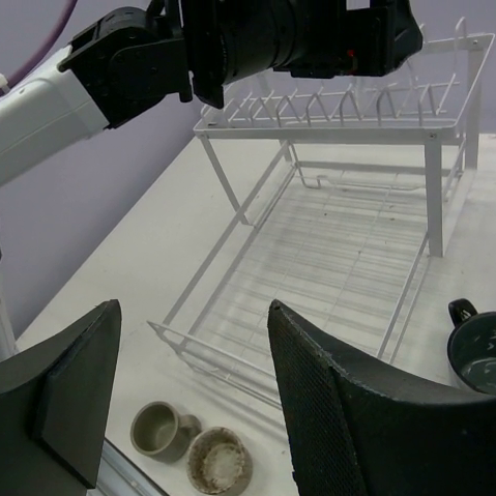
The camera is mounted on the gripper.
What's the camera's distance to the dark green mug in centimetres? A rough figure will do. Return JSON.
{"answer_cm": 41}
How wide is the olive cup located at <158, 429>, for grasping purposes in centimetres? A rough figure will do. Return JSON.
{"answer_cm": 7}
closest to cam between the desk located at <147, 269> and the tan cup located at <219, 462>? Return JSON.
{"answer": "tan cup"}
